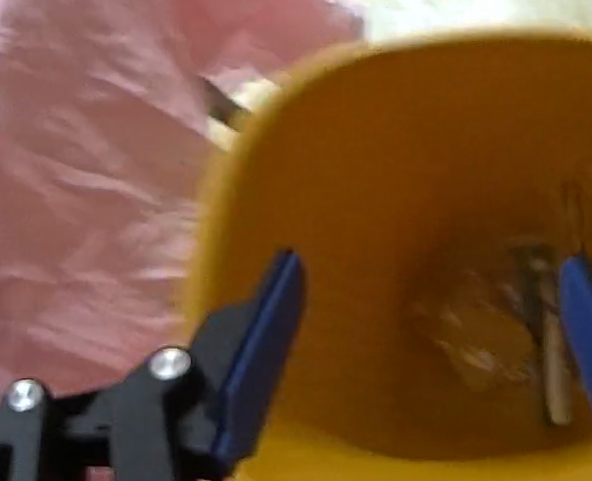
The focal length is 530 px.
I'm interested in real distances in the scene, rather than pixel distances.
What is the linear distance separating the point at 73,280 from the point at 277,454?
118 millimetres

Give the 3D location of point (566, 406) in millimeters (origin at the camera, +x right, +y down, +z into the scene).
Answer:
(176, 123, 317)

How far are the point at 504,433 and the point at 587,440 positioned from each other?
58 millimetres

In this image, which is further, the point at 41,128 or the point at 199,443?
the point at 41,128

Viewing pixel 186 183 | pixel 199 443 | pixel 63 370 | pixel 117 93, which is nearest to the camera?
pixel 199 443

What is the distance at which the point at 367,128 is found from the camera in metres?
0.256

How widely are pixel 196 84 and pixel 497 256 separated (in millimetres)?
257

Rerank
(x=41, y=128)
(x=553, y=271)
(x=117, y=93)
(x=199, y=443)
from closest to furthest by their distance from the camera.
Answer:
1. (x=199, y=443)
2. (x=41, y=128)
3. (x=117, y=93)
4. (x=553, y=271)

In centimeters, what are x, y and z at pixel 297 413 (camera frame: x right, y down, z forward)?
(-0.3, 9.0, 26.4)

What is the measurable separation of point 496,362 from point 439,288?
0.226 feet

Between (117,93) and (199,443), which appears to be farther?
(117,93)

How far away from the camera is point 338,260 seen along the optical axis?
0.316 metres

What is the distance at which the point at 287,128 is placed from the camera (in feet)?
0.785

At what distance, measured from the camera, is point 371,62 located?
216mm

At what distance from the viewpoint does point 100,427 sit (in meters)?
0.079

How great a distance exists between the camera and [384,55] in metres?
0.211

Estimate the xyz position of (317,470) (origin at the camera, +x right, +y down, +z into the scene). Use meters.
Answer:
(0.004, 0.108, 0.231)

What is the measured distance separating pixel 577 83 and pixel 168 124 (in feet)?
0.743

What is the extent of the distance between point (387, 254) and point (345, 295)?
1.78 inches

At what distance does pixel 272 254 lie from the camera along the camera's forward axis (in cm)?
26.0

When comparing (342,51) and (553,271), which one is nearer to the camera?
(342,51)

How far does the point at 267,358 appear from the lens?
96 millimetres

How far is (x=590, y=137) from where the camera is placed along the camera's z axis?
8.51 inches
